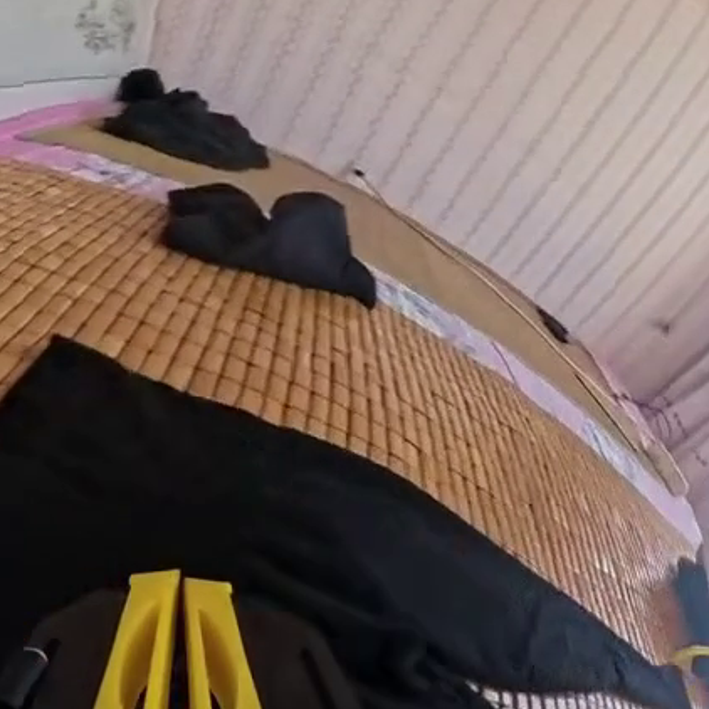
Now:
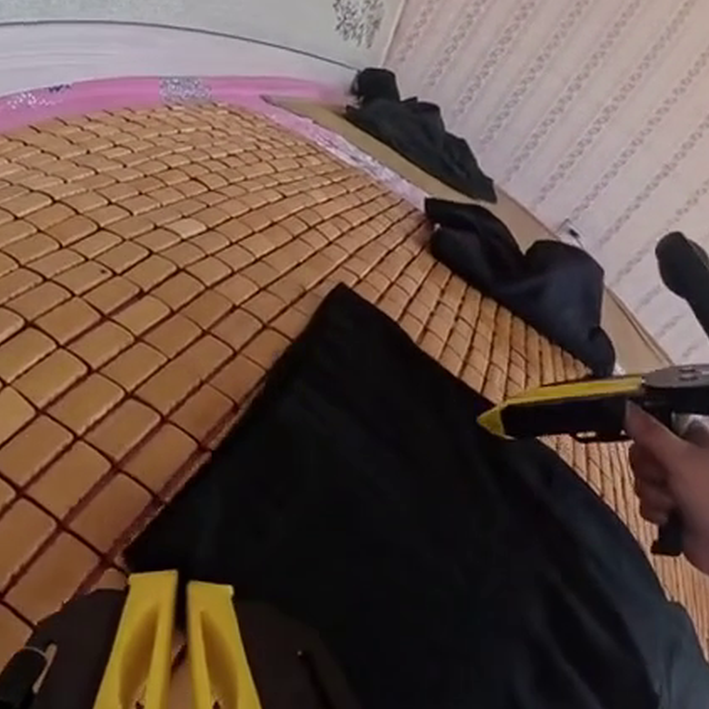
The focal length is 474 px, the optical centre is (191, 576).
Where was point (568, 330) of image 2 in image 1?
[315, 270]
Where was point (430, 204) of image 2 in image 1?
[173, 195]
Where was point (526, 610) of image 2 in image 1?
[241, 537]
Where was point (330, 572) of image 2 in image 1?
[23, 558]
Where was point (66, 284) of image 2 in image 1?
out of view
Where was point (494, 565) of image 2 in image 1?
[198, 509]
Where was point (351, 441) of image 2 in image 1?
[44, 449]
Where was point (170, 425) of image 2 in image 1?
out of view
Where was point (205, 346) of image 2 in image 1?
out of view
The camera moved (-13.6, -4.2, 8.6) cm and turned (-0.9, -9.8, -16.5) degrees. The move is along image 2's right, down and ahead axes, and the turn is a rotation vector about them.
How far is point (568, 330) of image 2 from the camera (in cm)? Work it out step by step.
Match in image 1: (315, 270)
Lens distortion: too large to triangulate
Estimated depth ~ 57.3 cm
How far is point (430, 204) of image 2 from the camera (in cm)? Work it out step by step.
Match in image 1: (173, 195)
Lens distortion: too large to triangulate
Estimated depth ~ 63.7 cm
